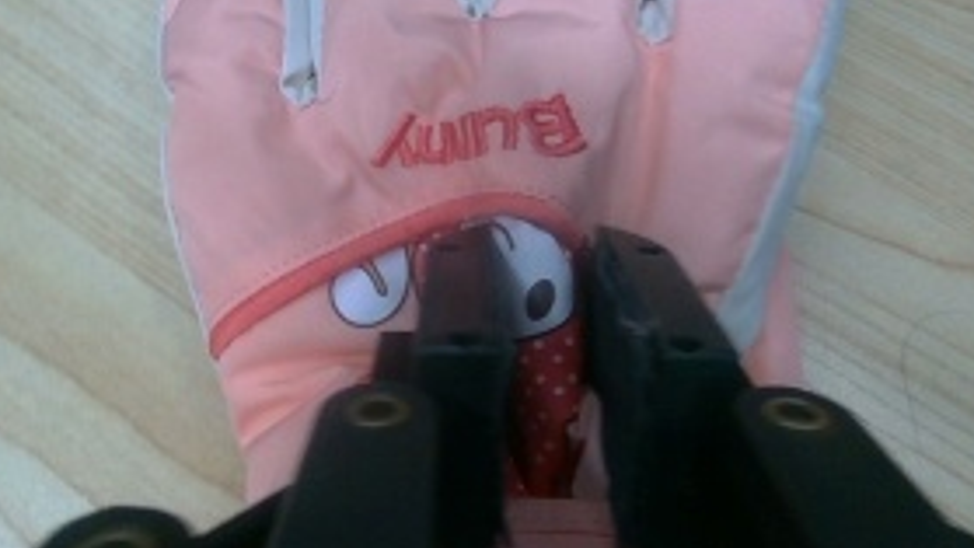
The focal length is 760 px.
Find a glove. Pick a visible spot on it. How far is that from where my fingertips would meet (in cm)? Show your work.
Where the fingertips would meet: at (526, 305), depth ≈ 11.2 cm
Glove: at (459, 61), depth ≈ 10.5 cm
Forward = object depth - fingertip depth = 10.5 - 11.2 = -0.7 cm
Right of the fingertips ≈ -1.0 cm
Down from the fingertips ≈ -3.4 cm
Total distance = √(forward² + right² + down²) = √((-0.7)² + (-1.0)² + (-3.4)²) = 3.6 cm
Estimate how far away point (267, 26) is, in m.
0.108
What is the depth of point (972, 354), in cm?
13.9
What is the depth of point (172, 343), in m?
0.123
